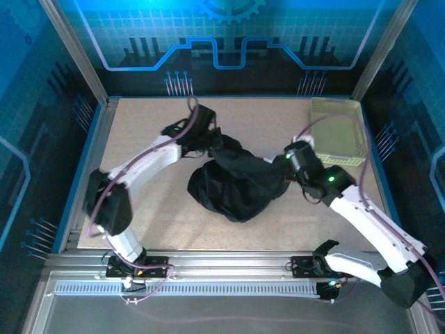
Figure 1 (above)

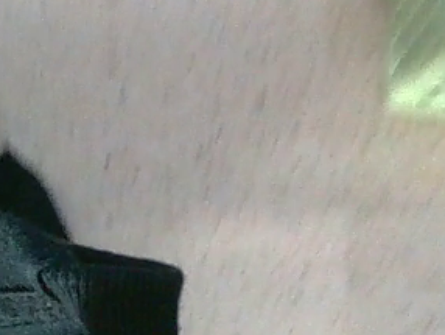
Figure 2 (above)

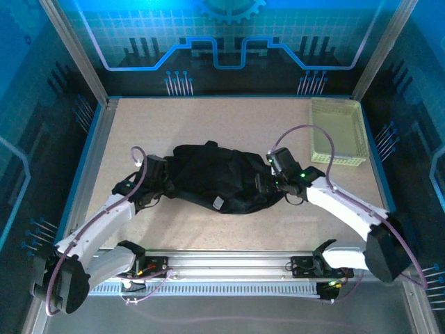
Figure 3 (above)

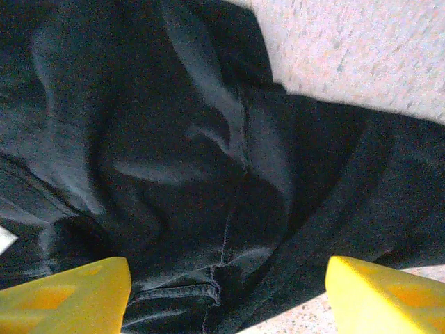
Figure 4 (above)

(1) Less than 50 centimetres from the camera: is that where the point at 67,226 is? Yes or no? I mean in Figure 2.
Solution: Yes
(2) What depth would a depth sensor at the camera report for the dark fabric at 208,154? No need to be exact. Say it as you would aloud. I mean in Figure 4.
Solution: Nineteen centimetres
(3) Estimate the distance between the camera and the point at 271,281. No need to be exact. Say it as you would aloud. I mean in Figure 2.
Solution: Thirty centimetres
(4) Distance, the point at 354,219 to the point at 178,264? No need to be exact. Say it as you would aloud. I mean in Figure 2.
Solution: Nine centimetres
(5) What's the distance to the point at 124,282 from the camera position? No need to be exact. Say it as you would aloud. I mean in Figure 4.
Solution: Nine centimetres
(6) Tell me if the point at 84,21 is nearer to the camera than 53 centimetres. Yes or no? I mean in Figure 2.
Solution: Yes
